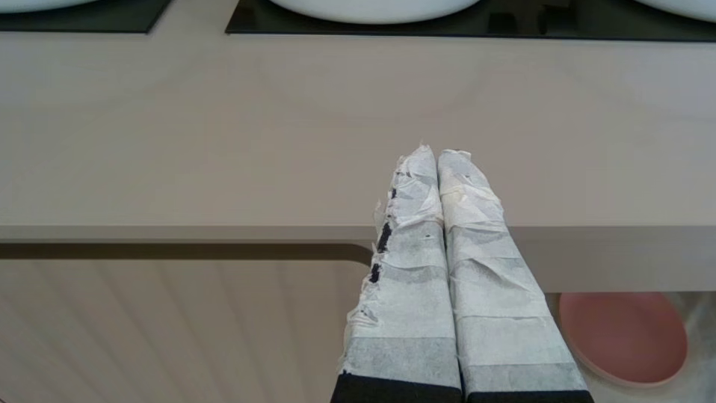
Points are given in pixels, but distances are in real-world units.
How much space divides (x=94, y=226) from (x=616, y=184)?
0.381 metres

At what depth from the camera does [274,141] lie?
402mm

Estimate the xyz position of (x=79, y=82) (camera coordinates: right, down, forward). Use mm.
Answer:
(-259, -111, 470)

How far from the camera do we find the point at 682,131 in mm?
401

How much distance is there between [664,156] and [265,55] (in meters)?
0.381

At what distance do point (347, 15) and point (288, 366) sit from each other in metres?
0.366

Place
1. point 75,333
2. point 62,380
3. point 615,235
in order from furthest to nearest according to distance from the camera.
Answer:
1. point 62,380
2. point 75,333
3. point 615,235

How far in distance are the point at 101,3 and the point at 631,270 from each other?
623 mm

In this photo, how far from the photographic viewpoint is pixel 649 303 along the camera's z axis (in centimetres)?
74.0

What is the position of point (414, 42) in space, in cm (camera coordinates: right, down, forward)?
(6.2, -17.1, 51.4)

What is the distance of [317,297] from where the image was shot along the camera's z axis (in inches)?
15.19

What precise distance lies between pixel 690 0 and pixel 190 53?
558 millimetres

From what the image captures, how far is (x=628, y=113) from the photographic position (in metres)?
0.419

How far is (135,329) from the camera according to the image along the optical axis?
42.7cm

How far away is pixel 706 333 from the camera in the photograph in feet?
2.318

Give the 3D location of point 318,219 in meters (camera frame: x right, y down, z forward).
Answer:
(-0.027, 0.012, 0.339)

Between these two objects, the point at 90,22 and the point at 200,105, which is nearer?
the point at 200,105

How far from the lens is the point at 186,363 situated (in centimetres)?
46.8

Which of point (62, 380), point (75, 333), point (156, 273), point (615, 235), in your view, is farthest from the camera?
point (62, 380)

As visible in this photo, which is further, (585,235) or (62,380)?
(62,380)

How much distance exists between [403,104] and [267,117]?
121mm

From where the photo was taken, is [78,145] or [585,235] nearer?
[585,235]

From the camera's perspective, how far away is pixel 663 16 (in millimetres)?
551
